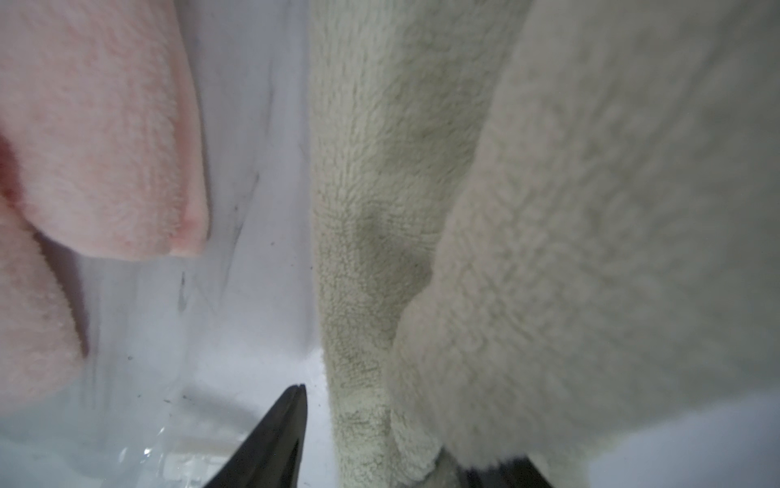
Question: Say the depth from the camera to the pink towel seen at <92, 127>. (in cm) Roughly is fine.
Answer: 7 cm.

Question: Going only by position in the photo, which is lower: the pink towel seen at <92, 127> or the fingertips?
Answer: The fingertips.

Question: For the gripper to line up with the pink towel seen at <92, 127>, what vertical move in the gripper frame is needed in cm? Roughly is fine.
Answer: Up 8 cm.

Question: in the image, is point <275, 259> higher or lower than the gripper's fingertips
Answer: Higher.

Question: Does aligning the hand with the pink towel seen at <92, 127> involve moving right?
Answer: No.

